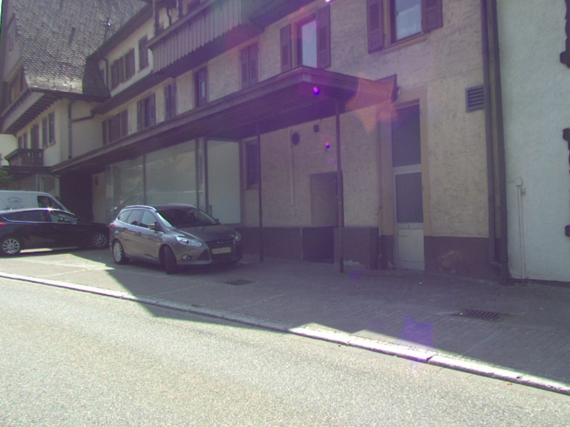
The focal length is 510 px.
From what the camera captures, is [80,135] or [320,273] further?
[80,135]

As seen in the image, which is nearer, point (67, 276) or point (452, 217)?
point (452, 217)

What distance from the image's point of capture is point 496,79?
8288 millimetres

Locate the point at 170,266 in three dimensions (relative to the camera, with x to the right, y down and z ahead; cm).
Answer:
(-244, 110, 1128)

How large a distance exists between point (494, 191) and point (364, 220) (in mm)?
3319

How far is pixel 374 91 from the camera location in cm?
996

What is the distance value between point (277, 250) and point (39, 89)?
54.8ft

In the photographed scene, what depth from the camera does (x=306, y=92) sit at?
9.84 metres

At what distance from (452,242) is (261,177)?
6.69m

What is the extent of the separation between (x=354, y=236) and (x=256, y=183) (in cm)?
489

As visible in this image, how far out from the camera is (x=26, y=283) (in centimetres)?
1133

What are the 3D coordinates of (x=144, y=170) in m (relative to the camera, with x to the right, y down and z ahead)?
(-4.93, -1.48, 18.59)

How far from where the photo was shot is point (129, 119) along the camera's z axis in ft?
76.5

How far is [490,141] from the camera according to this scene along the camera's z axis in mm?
8402

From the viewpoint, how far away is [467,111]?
8.89 metres

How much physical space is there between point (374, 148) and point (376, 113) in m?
0.72

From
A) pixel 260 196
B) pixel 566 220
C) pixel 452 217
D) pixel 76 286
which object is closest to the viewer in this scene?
pixel 566 220

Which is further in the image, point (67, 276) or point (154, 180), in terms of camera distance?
point (154, 180)

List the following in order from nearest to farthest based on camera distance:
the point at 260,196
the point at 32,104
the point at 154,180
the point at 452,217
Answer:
the point at 452,217, the point at 260,196, the point at 154,180, the point at 32,104

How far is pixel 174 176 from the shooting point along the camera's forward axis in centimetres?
1918

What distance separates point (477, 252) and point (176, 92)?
1362cm

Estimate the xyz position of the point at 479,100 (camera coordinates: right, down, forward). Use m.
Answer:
(3.51, -1.97, 8.81)

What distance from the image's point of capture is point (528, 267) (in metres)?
8.03
